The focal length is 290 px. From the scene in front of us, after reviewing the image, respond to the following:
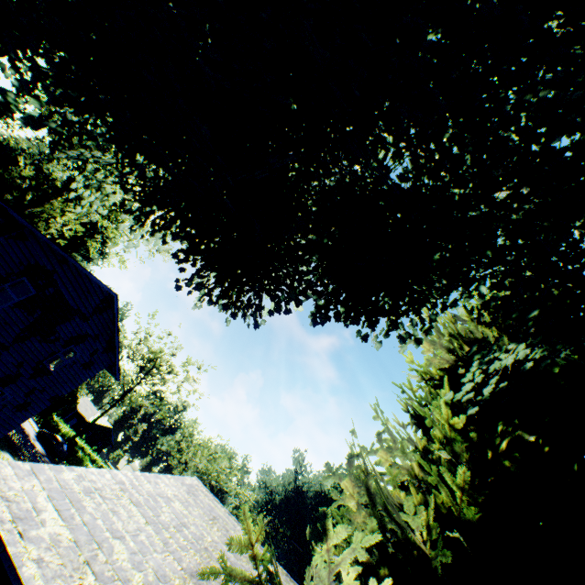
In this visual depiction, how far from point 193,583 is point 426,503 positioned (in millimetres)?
5083

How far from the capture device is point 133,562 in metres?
4.35

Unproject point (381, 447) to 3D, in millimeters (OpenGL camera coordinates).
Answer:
(2811, -4879, -9210)

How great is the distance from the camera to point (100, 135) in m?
8.60

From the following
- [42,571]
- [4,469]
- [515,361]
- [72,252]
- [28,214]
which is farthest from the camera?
[72,252]

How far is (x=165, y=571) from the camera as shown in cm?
466

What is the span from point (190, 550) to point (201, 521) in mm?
1511

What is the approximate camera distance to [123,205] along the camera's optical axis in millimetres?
13175

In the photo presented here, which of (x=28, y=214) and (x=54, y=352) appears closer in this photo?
(x=54, y=352)

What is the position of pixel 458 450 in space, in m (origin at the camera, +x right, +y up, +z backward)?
(3.63, -3.47, -6.43)

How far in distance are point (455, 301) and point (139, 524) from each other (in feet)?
25.4

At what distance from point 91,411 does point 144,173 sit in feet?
207

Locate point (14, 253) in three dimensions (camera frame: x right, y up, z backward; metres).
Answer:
(-12.66, 1.77, -13.37)

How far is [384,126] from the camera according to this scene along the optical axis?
25.6ft

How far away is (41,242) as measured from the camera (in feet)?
46.0

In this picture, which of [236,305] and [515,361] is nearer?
[236,305]

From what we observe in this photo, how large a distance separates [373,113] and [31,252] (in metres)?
16.5

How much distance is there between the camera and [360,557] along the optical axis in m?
4.21

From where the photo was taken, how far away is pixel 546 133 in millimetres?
4440

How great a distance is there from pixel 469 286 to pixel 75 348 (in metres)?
20.7

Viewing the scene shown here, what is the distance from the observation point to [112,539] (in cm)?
447

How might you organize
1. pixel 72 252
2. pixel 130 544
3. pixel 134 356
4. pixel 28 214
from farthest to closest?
pixel 134 356, pixel 72 252, pixel 28 214, pixel 130 544
